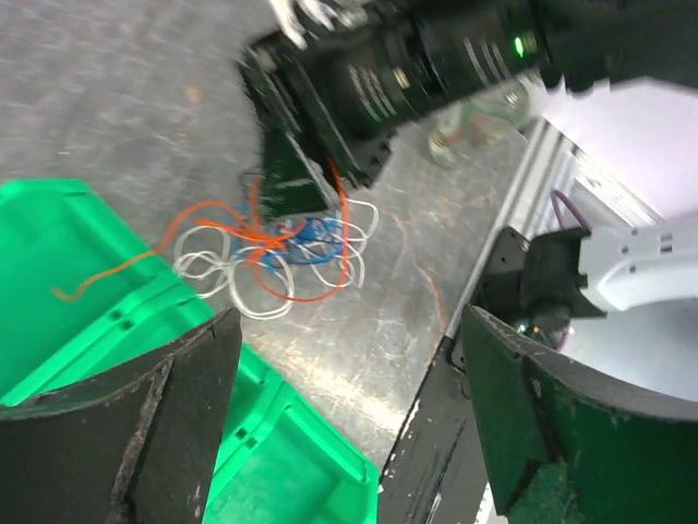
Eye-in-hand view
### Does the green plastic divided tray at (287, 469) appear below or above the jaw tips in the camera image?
Below.

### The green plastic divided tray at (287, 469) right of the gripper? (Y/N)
N.

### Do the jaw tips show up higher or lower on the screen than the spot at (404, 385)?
Higher.

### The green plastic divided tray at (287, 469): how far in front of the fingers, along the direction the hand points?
Around 0.024 m.

